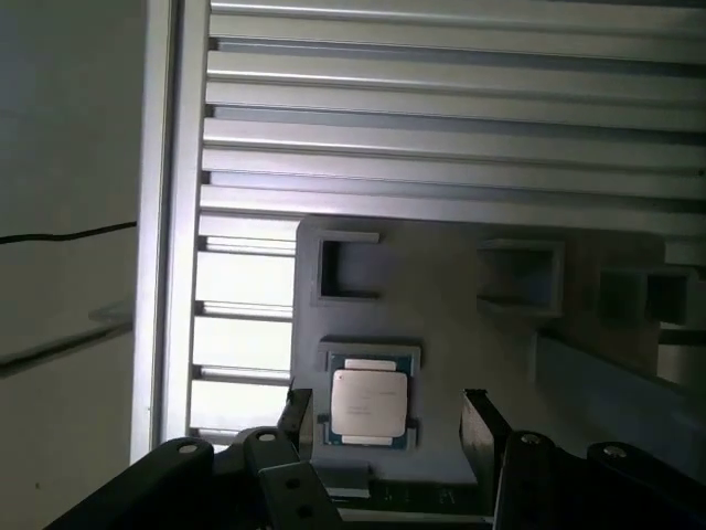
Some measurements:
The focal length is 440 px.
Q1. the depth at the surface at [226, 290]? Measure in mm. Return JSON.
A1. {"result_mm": 265}

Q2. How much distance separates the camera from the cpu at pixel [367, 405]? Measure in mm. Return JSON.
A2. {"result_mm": 245}

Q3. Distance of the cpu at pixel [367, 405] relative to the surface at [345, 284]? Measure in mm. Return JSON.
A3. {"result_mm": 70}

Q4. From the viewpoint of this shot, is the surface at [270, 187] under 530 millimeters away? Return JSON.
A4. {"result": true}

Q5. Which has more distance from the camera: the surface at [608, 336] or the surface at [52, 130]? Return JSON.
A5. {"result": "surface at [52, 130]"}

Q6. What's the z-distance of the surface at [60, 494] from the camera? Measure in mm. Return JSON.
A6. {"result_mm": 1159}

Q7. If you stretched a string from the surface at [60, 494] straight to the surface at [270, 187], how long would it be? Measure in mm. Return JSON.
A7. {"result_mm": 1332}

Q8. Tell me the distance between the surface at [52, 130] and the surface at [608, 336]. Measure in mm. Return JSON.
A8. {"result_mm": 1323}

